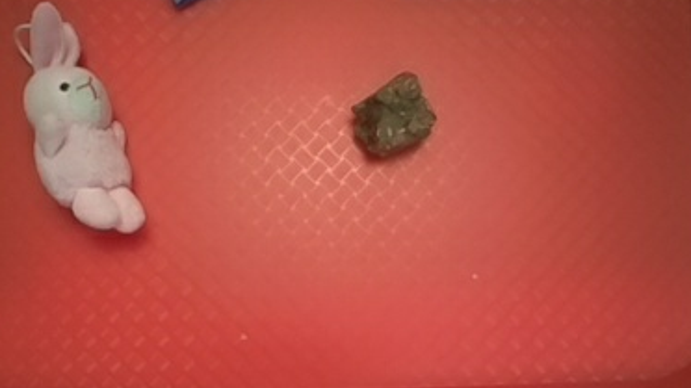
Ignore everything else; how wide is the bunny? A rough figure will do.

Looks like 36 millimeters.

What distance is the tray from the camera at? A rough figure will do.

Around 285 millimeters.

